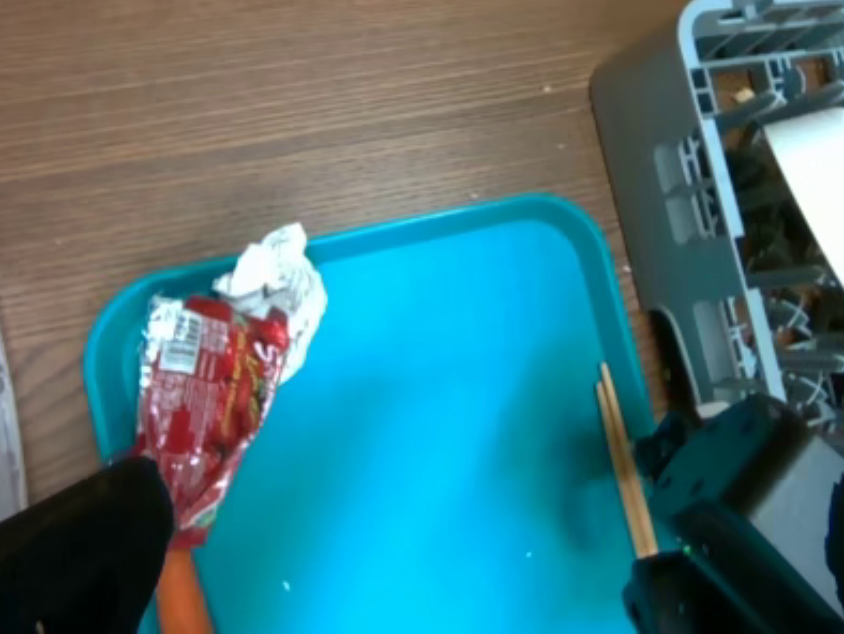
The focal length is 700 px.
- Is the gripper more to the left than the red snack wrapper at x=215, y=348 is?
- No.
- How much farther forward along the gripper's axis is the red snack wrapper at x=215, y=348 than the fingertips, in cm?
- Approximately 22.4 cm.
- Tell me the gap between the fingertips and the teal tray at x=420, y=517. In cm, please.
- Around 33.5 cm, I'd say.
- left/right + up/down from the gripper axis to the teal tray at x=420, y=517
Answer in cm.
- The gripper should go 4.7 cm left and 24.5 cm down.
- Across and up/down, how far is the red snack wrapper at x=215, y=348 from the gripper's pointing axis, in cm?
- Go 14.6 cm left and 12.8 cm down.
